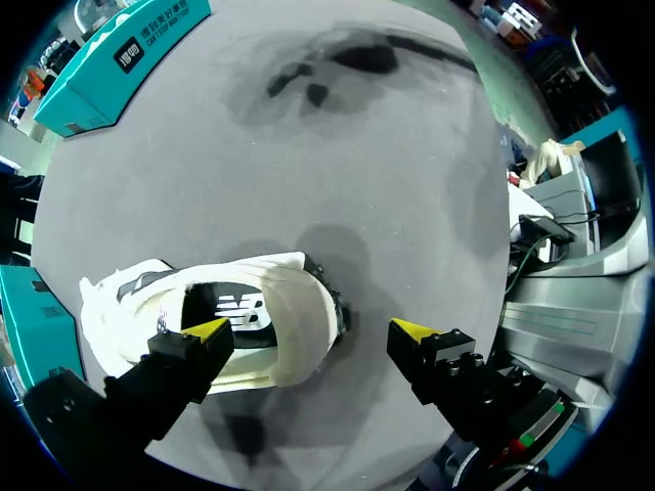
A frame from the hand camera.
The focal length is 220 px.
pixel (x=184, y=116) range from camera ... 20 centimetres
estimated 3D distance, pixel (x=184, y=116) to pixel (x=361, y=79) ... 24 centimetres
direct distance pixel (x=392, y=225)–pixel (x=412, y=101) ... 18 centimetres
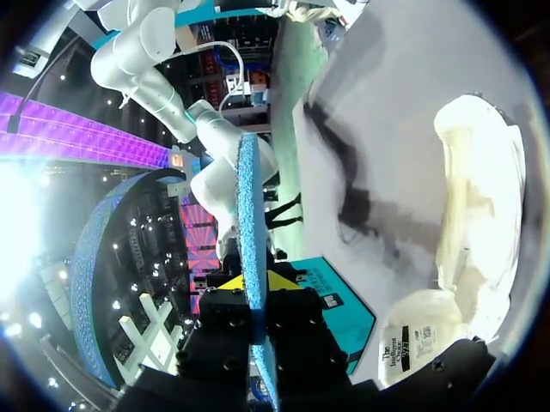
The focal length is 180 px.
pixel (x=166, y=187) range from camera ... 606 centimetres
estimated 3D distance, pixel (x=126, y=284) to pixel (x=144, y=181) ... 298 centimetres
direct distance pixel (x=166, y=187)–pixel (x=168, y=172) ... 105 centimetres
